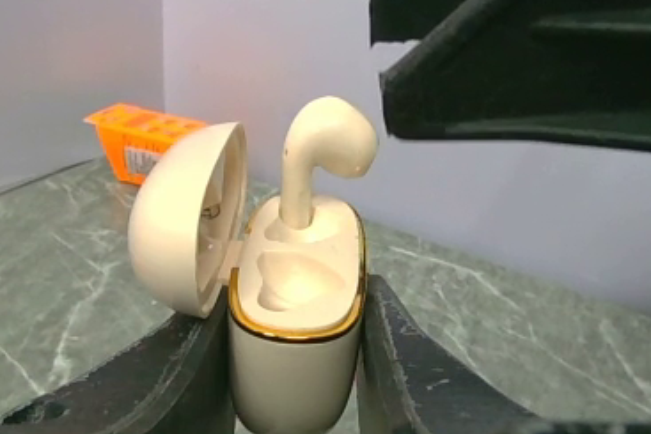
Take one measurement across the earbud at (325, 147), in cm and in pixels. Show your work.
Real span ≈ 2.2 cm
Edge pixels: (282, 188), (362, 113)
Span in the image = √((362 − 282)² + (188 − 113)²) = 110 px
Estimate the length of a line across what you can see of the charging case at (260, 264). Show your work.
Real span ≈ 5.1 cm
Edge pixels: (173, 144), (350, 388)
Span in the image = √((350 − 173)² + (388 − 144)²) = 301 px
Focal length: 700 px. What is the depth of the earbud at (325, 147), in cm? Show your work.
Depth = focal length × real span ÷ span in the image = 700 × 2.2 ÷ 110 = 14.0 cm
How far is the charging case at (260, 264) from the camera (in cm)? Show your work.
Depth = focal length × real span ÷ span in the image = 700 × 5.1 ÷ 301 = 11.9 cm
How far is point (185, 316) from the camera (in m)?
0.11
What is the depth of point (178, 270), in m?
0.10
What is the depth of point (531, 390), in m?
0.56
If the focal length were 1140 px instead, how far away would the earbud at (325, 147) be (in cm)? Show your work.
Depth = focal length × real span ÷ span in the image = 1140 × 2.2 ÷ 110 = 22.8 cm
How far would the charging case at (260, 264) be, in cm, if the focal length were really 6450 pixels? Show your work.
Depth = focal length × real span ÷ span in the image = 6450 × 5.1 ÷ 301 = 109.3 cm
